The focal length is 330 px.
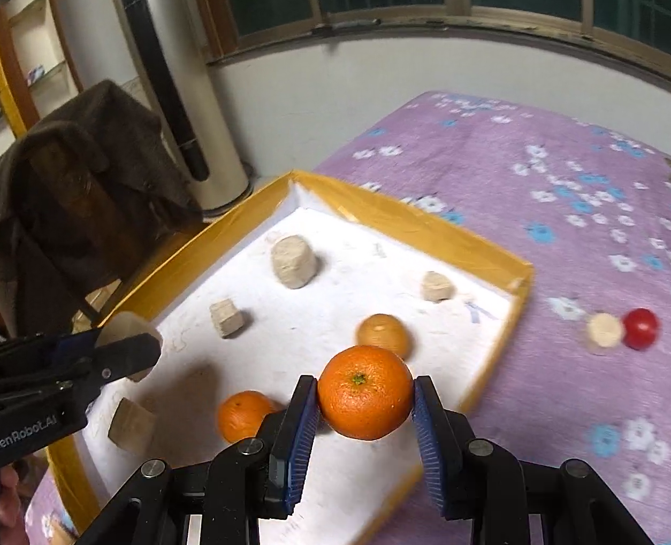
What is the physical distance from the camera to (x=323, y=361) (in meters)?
0.206

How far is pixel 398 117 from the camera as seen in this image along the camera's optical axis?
46.5cm

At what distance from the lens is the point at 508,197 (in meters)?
0.292

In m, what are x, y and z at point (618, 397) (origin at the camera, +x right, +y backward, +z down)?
(0.179, -0.139, 0.076)

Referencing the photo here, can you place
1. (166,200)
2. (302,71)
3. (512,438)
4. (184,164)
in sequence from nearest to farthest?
(512,438) < (166,200) < (302,71) < (184,164)

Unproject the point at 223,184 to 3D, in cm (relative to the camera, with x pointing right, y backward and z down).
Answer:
(-65.5, -179.5, -51.6)

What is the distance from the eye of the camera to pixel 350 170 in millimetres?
363

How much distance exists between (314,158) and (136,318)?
1688mm

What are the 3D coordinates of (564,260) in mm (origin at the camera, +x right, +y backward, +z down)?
(189, -225, -14)

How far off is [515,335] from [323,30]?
54.62 inches

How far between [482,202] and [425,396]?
25.0 cm

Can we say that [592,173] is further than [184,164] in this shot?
No

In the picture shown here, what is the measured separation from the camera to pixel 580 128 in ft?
1.249

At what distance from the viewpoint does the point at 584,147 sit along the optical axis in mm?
342

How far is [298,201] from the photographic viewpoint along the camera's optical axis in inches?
12.39

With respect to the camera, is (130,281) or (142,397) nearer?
(142,397)

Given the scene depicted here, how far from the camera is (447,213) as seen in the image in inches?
11.44

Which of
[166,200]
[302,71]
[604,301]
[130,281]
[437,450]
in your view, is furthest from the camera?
[302,71]

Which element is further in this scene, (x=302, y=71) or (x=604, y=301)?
(x=302, y=71)

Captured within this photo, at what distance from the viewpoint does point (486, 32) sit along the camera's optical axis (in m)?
0.822

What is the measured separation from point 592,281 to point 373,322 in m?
0.184

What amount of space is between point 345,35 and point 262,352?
137.0 cm

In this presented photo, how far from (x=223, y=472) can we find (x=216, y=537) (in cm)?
2.1
